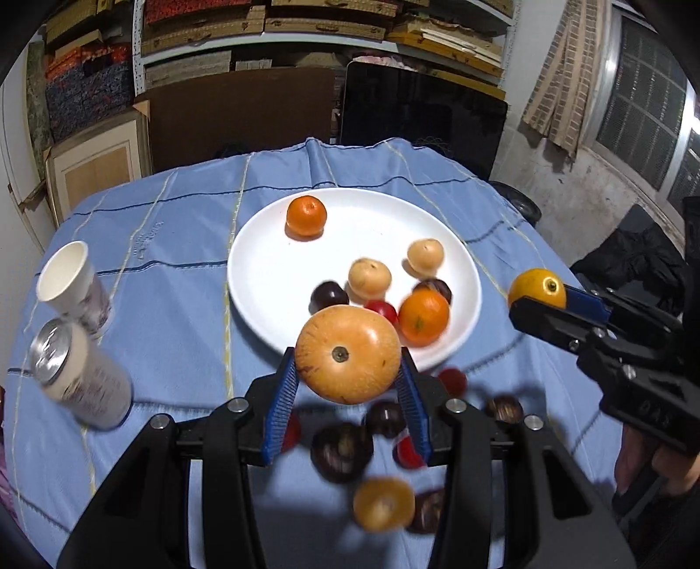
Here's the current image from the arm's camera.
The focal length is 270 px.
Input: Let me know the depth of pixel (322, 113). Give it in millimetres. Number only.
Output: 1029
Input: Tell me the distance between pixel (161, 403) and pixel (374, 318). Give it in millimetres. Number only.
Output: 195
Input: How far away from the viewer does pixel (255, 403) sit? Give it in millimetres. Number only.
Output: 79
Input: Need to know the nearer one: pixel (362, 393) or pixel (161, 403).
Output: pixel (362, 393)
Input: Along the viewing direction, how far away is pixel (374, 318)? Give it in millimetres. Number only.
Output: 108
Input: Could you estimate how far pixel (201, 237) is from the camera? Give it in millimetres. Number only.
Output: 302
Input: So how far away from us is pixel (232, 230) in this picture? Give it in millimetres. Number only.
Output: 317
